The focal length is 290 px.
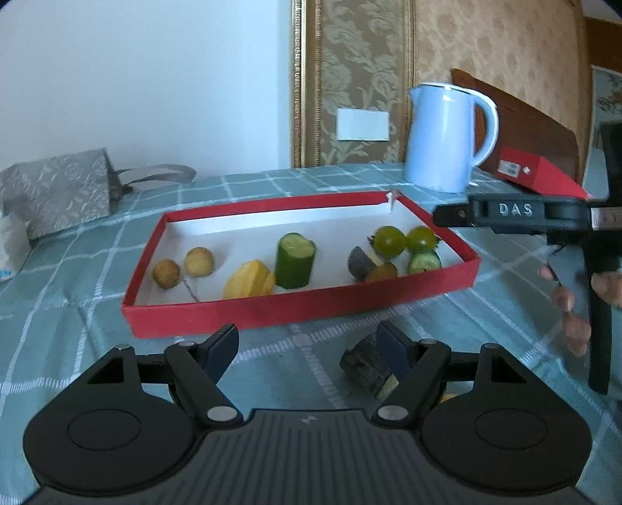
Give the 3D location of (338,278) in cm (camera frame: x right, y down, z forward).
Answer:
(2.8, 1.8, 27.3)

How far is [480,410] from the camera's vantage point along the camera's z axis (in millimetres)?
54

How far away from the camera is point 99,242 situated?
33.0cm

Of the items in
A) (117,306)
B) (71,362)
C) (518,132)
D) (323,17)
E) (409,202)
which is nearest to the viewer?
(71,362)

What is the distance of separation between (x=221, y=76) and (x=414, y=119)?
0.490 m

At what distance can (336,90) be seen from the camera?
0.671m

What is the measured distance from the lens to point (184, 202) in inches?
17.89

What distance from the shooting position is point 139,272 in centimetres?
22.6

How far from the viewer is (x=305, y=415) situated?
6.0 centimetres

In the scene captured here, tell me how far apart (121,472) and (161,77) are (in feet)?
2.607

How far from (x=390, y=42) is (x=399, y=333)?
2.871ft

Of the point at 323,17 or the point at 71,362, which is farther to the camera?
the point at 323,17

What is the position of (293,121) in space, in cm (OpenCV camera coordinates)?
(-3.8, -34.0, 66.0)

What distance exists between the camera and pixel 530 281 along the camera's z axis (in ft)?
0.898

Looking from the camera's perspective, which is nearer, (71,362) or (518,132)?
(71,362)

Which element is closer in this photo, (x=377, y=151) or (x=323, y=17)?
(x=323, y=17)

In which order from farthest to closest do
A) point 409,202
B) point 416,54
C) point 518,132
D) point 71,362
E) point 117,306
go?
point 518,132, point 416,54, point 409,202, point 117,306, point 71,362

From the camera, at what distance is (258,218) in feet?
1.185

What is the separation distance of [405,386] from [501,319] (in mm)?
217

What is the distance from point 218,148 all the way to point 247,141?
3.19 inches

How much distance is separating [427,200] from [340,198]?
0.678 feet

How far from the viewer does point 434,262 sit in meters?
0.251

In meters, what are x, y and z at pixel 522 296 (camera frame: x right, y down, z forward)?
(0.230, 0.040, 0.250)
